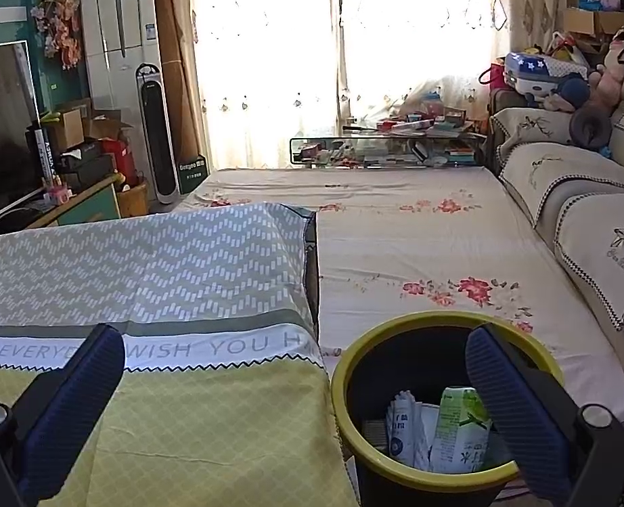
Q1. How far does the point at x=562, y=13 lie from the point of view of this shot?
A1. 218cm

Q2. How far does the point at x=147, y=42 lie from the point of view of this shot?
A2. 234cm

Q3. How far does the point at x=401, y=197 lie from the point of view of this shot?
A3. 208cm

Q4. How far does the point at x=258, y=60 lie from the point of view of this shot?
A4. 270cm

Q5. How far does the point at x=53, y=81 lie from the point of view of this shot?
A5. 209cm

Q6. How far does the point at x=560, y=324 lie from the point of view of this shot?
A6. 109cm

Q7. Please report the distance between the lens and the point at x=559, y=199.
A7. 138cm

Q8. Tell me how far it is between the point at x=53, y=81 and the point at x=560, y=324.
A8. 289cm

